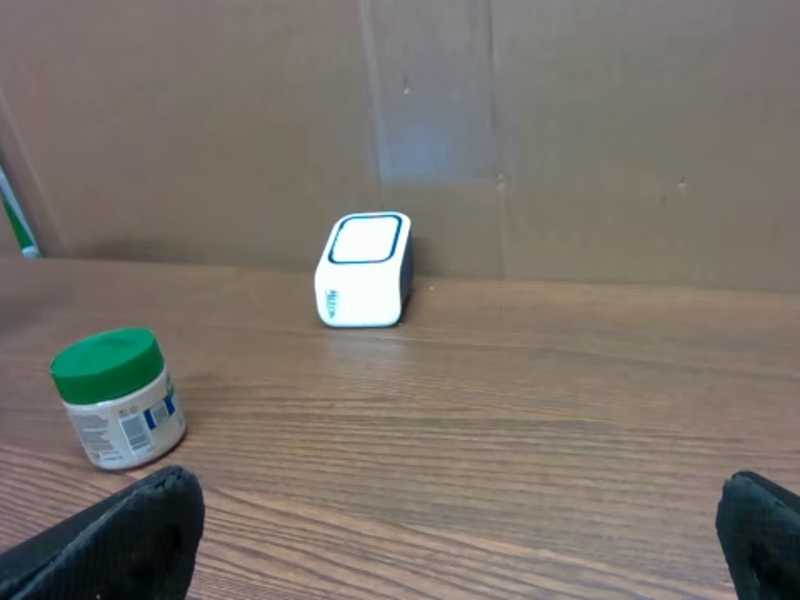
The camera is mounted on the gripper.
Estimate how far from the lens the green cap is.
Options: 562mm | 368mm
368mm
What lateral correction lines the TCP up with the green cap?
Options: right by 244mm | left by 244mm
left by 244mm
